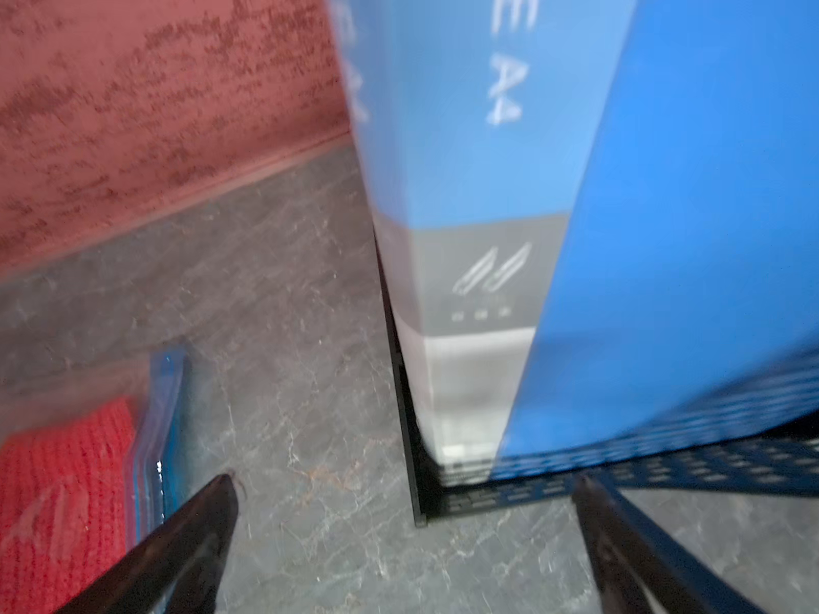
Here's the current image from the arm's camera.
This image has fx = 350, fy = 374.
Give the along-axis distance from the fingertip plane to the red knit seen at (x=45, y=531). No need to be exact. 9cm.
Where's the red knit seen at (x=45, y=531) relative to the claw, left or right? left
